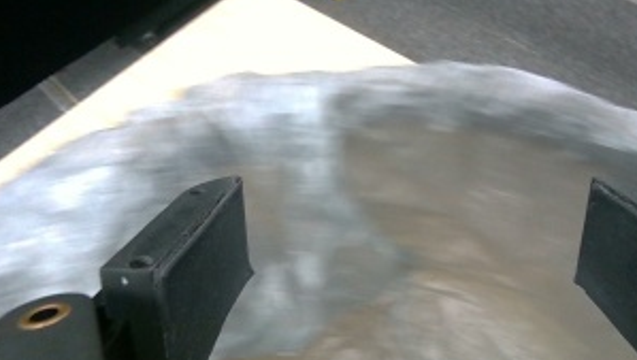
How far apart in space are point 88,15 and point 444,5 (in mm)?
1023

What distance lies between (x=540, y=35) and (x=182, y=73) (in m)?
1.124

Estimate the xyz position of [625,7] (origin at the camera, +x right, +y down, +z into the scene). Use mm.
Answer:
(912, -514, 1268)

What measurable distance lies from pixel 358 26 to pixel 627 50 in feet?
2.529

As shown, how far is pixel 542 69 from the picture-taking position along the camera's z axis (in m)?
1.205

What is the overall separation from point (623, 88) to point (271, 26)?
3.409 feet

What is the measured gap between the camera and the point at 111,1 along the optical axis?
1.350m

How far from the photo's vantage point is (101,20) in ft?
4.485

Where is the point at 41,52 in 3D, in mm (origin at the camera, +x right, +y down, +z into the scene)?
(-733, -343, 1312)

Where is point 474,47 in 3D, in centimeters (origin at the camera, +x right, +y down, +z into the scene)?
(44.8, -38.0, 128.4)

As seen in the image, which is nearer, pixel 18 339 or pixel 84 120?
pixel 18 339

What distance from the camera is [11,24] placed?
121.7 cm

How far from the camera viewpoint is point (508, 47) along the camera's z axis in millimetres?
1262

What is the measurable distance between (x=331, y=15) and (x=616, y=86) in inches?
33.59

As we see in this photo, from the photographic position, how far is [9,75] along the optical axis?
1.300 metres

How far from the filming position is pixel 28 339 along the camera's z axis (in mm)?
61

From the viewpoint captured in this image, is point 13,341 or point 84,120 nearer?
point 13,341

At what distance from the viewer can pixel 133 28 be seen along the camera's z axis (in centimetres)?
144.5

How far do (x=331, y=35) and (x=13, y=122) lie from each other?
1.231 m

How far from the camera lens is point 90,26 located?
4.452 feet
